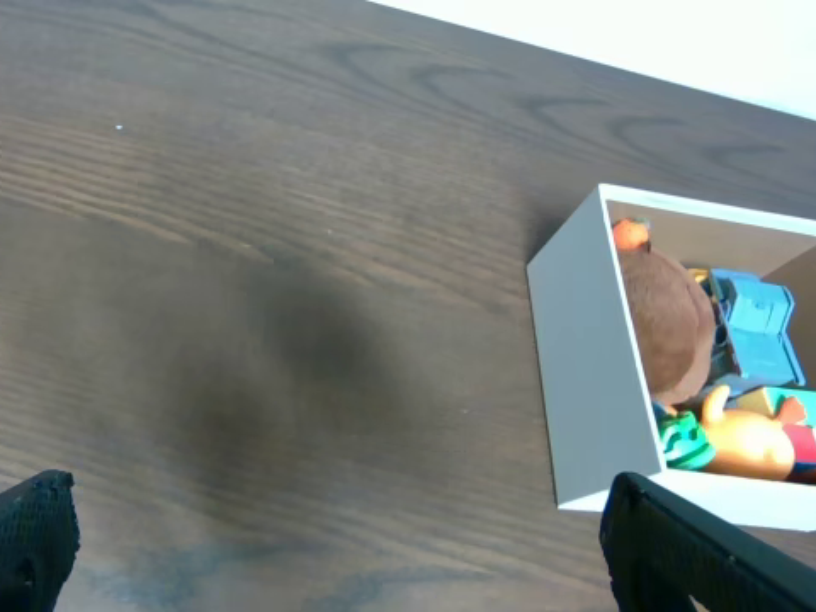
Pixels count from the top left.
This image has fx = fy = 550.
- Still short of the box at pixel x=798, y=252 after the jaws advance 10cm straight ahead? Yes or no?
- Yes.
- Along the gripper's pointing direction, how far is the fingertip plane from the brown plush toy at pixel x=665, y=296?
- Around 22.7cm.
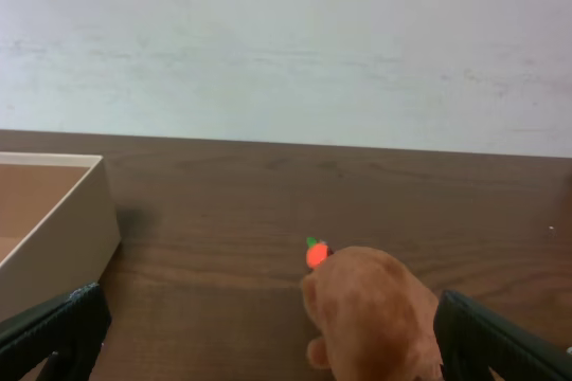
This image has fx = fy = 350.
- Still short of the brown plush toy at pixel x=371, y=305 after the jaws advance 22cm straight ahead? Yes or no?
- No.
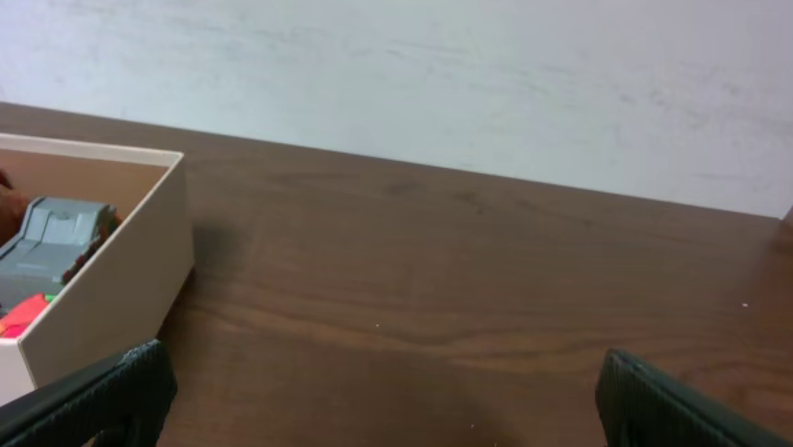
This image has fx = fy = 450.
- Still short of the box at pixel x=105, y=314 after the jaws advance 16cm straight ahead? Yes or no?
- No.
